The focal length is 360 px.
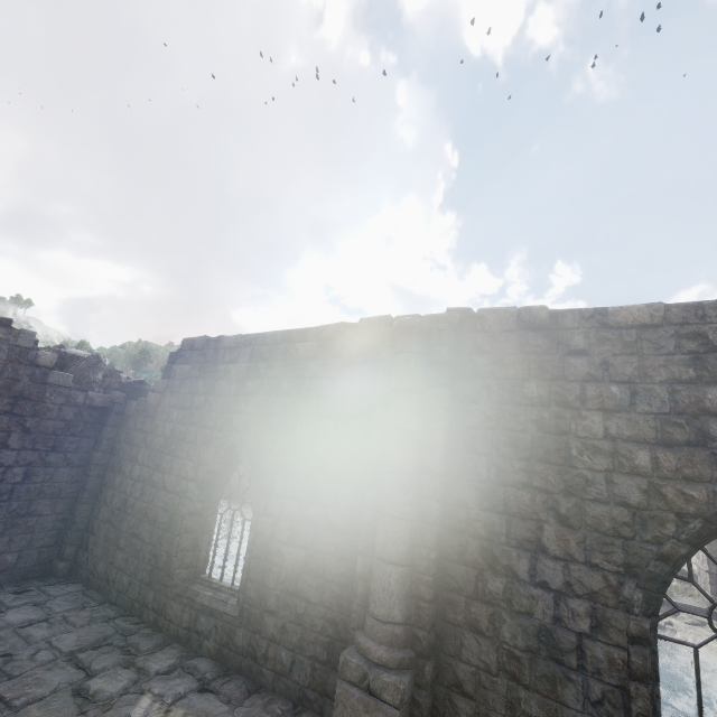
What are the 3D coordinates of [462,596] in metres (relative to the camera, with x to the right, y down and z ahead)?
(1.55, 3.57, 5.38)

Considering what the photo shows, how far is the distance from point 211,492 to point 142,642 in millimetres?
3088

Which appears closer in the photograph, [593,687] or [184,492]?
[593,687]

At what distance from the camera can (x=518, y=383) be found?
581 centimetres

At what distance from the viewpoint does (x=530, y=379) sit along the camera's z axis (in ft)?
18.8

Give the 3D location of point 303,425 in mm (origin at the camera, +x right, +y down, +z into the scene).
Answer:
(-1167, 1403, 7543)

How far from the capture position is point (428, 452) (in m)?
5.82

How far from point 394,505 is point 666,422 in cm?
393

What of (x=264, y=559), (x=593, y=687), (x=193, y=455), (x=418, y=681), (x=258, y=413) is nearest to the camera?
(x=593, y=687)

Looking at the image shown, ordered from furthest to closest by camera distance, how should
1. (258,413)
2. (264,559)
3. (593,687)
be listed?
(258,413) > (264,559) > (593,687)

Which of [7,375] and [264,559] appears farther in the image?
[7,375]

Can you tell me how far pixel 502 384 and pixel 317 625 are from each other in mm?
5283

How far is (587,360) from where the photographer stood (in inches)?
214

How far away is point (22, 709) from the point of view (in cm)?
544

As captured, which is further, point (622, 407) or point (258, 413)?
point (258, 413)

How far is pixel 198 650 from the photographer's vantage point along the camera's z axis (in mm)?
7305

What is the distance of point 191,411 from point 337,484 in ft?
15.8

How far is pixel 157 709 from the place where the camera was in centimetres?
568

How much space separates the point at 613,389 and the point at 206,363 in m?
8.88

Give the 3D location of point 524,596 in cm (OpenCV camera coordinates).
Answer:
(232, 332, 500)

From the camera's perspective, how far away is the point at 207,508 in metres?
8.54

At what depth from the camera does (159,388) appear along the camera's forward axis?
10281 mm

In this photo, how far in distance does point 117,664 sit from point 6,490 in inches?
213
